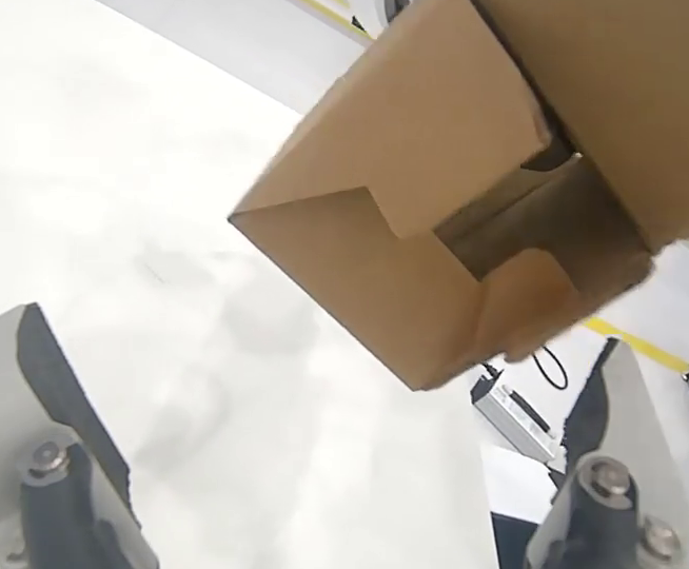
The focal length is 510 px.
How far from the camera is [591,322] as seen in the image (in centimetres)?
207.1

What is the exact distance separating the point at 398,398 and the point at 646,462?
1.117 feet

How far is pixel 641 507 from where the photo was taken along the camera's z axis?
0.264 ft

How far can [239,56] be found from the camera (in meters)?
2.040

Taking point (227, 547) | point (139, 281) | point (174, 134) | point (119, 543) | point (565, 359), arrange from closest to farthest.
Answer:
point (119, 543)
point (227, 547)
point (139, 281)
point (174, 134)
point (565, 359)

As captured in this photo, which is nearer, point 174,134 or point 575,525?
point 575,525

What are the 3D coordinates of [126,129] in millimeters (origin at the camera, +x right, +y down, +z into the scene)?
(-195, -139, 455)

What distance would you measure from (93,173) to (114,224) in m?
0.056

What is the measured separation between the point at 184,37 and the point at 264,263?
1806 mm

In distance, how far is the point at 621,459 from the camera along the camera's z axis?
0.287ft

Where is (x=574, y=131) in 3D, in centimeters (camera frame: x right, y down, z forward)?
(4.7, -3.2, 10.5)

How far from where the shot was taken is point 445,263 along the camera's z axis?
13.7cm

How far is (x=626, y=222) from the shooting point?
0.396 ft

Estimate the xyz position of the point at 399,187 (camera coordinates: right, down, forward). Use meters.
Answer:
(0.012, -0.021, 0.110)

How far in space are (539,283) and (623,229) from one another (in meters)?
0.023

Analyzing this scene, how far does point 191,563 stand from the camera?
10.05 inches

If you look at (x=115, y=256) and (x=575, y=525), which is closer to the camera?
(x=575, y=525)

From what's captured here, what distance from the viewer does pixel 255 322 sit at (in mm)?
390

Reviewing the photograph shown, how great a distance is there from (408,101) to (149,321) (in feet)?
0.938

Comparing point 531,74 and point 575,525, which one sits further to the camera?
point 531,74

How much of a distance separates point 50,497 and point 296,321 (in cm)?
34.8

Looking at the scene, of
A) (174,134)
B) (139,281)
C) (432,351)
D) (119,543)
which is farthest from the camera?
(174,134)

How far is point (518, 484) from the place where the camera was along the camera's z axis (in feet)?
2.550
